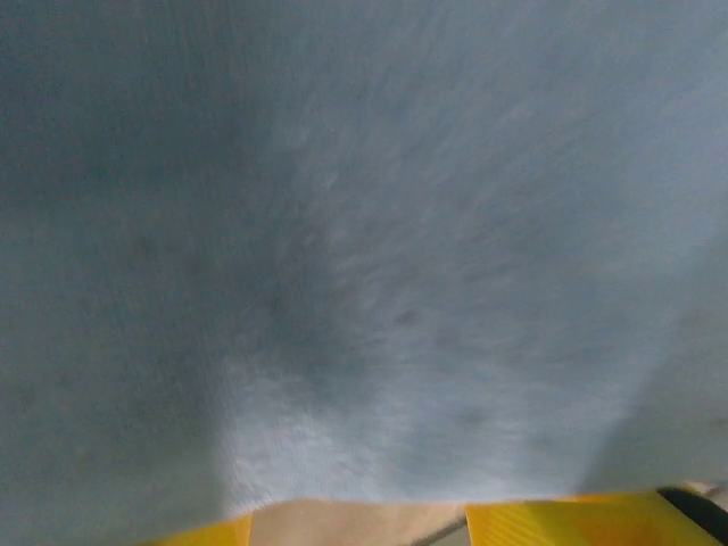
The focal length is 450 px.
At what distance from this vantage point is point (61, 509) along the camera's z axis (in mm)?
58

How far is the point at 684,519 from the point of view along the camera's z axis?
0.057m

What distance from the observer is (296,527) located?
11.1cm

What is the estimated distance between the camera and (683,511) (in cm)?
5.9

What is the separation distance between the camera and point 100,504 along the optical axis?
2.33 inches
